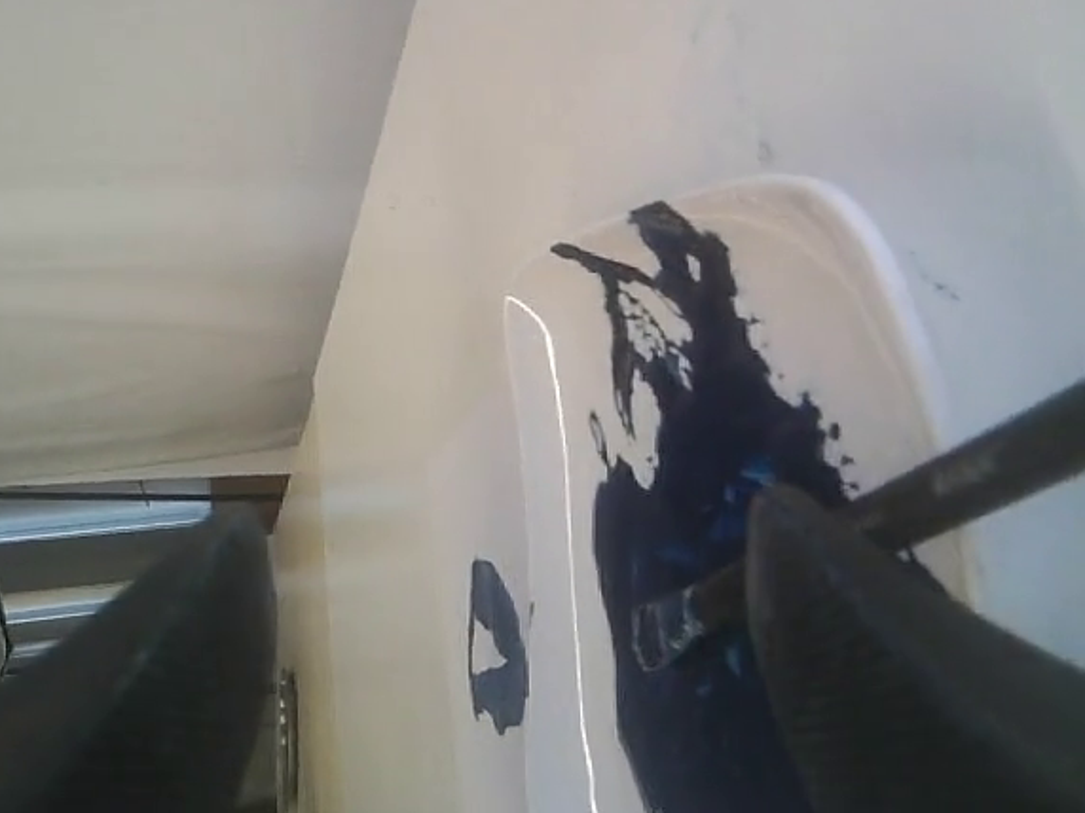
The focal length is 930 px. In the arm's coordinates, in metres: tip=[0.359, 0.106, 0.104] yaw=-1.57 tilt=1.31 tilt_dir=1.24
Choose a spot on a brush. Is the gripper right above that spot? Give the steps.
Brush: pixel (983, 463)
Spot straight below the gripper: (973, 544)
Offset right in the picture: about 0.004 m
Offset up in the picture: about 0.013 m
Picture right, in the arm's axes = (cos(yaw), sin(yaw)) = (cos(-1.57), sin(-1.57)) = (0.001, -1.000)
Picture up, in the arm's axes = (-sin(yaw), cos(yaw)) = (1.000, 0.001)
Move = offset right * picture right + offset up * picture up = 0.004 * (0.001, -1.000) + 0.013 * (1.000, 0.001) = (0.013, -0.004) m
Target = tip + move = (0.359, 0.106) + (0.013, -0.004) = (0.372, 0.102) m
Length of the move = sqrt(0.013^2 + (-0.004)^2) = 0.014 m
Lined up (within 0.02 m)? 0.014 < 0.02, so yes
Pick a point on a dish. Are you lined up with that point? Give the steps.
Dish: pixel (871, 285)
Spot straight below the gripper: (973, 544)
Offset right in the picture: about -0.052 m
Offset up in the picture: about 0.039 m
Picture right, in the arm's axes = (cos(yaw), sin(yaw)) = (cos(-1.57), sin(-1.57)) = (0.001, -1.000)
Picture up, in the arm's axes = (-sin(yaw), cos(yaw)) = (1.000, 0.001)
Move = offset right * picture right + offset up * picture up = -0.052 * (0.001, -1.000) + 0.039 * (1.000, 0.001) = (0.039, 0.052) m
Target = tip + move = (0.359, 0.106) + (0.039, 0.052) = (0.398, 0.158) m
Length of the move = sqrt(0.039^2 + 0.052^2) = 0.065 m
Lined up (within 0.02 m)? 0.065 >= 0.02, so no
